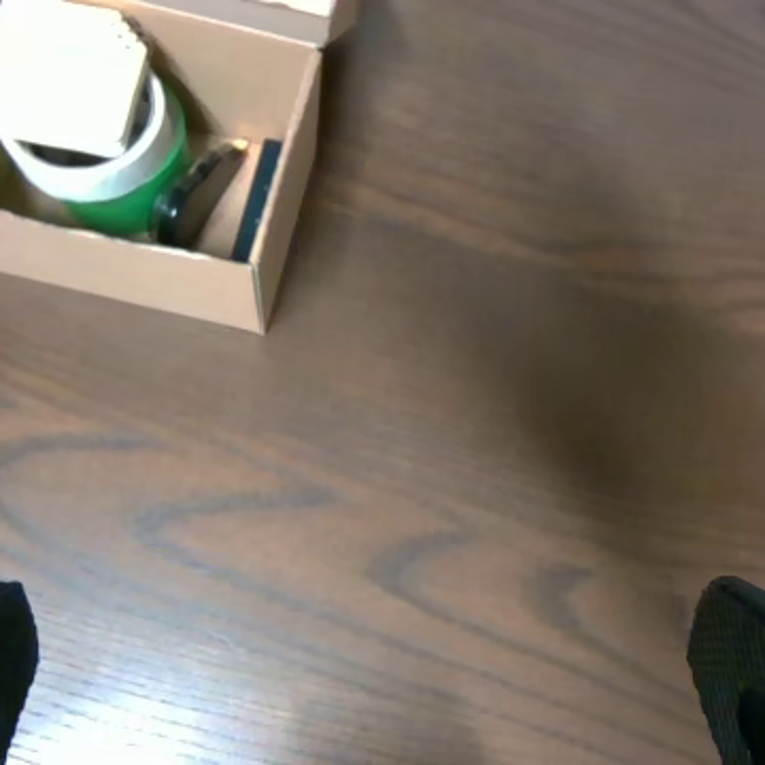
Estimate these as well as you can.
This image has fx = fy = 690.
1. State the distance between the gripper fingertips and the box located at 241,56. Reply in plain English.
Straight-line range from the fingertips to the box located at 241,56: 36.7 centimeters.
